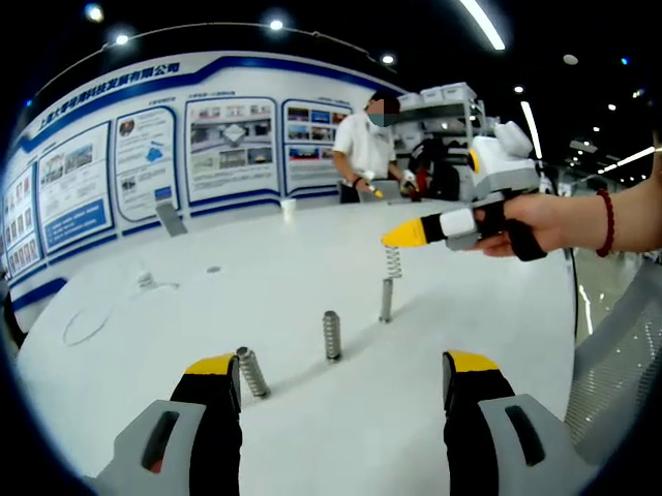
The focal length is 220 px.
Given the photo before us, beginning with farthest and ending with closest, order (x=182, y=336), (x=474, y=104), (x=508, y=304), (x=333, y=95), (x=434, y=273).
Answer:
(x=333, y=95), (x=474, y=104), (x=434, y=273), (x=508, y=304), (x=182, y=336)

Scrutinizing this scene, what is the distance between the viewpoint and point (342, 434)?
0.409 feet

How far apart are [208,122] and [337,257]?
2043 mm

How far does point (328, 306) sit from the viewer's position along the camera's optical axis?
304 mm

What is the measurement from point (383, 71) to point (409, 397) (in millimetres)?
3826

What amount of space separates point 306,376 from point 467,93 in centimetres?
262.8

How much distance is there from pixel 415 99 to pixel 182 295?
2.797m

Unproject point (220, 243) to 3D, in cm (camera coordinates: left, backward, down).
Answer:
(37.9, -64.7, -3.3)

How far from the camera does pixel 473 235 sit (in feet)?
0.595

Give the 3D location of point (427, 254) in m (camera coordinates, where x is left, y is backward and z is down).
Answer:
(-0.209, -0.477, 0.003)

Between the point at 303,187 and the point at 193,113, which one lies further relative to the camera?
the point at 303,187

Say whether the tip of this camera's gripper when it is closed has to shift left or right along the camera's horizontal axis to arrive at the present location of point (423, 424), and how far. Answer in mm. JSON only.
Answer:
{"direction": "right", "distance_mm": 65}

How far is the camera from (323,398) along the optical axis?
16.0 centimetres

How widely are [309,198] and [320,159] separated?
19.05 inches

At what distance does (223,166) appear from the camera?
1.791 meters

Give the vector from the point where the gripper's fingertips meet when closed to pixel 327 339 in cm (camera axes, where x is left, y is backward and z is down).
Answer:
(1.2, -7.9, 2.2)

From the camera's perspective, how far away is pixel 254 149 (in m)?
1.921

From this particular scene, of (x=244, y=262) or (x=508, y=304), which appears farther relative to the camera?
(x=244, y=262)

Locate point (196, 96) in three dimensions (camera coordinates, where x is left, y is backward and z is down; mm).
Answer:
(1345, -1359, -1499)

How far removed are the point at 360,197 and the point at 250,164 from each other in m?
1.237

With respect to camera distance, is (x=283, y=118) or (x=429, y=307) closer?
(x=429, y=307)

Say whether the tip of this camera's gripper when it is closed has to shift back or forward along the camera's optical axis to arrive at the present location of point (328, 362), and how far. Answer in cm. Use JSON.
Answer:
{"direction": "forward", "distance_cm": 8.7}

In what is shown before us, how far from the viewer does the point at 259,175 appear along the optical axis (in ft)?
6.672

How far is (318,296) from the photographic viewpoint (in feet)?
1.084

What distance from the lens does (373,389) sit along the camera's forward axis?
0.167 m

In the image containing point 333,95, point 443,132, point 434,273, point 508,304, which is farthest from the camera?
point 443,132

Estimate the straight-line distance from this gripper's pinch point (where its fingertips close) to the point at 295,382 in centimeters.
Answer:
9.7
